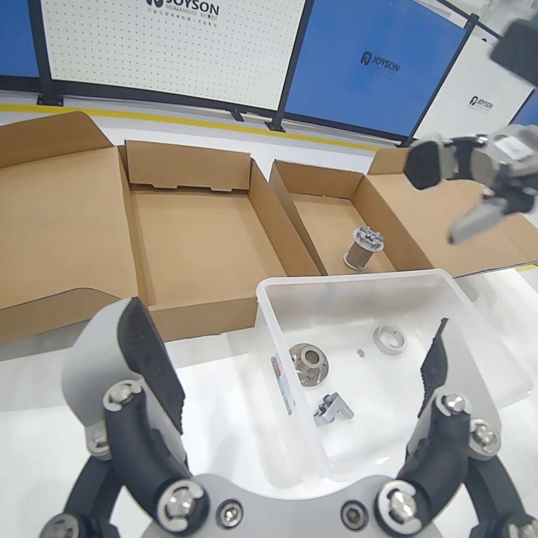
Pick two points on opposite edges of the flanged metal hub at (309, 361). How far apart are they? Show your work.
Real span ≈ 5.4 cm
Edges: (303, 343), (318, 384)
Span in the image = √((318 - 303)² + (384 - 343)²) = 44 px
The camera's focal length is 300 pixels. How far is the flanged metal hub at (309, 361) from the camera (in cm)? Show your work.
Distance = focal length · real span / span in the image = 300 · 5.4 / 44 = 36.8 cm
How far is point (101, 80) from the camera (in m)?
1.544
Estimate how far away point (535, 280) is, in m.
1.604
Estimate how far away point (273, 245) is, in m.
0.497
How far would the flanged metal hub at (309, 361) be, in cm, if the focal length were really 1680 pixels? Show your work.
Distance = focal length · real span / span in the image = 1680 · 5.4 / 44 = 206.2 cm
